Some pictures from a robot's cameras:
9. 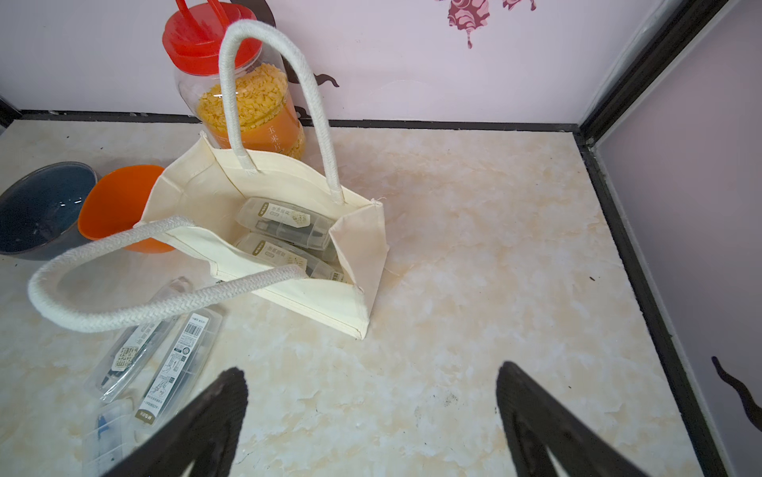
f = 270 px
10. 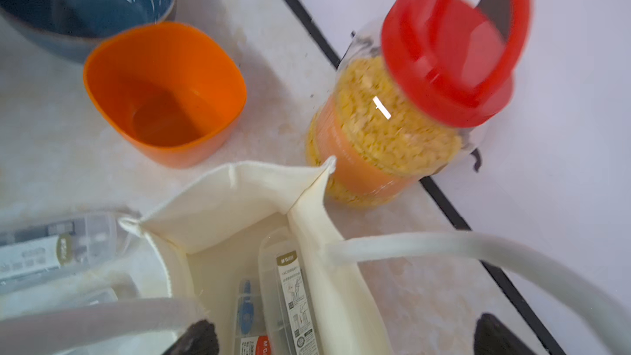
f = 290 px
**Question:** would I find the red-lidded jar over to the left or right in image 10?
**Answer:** right

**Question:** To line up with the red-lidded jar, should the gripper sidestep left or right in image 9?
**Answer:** left

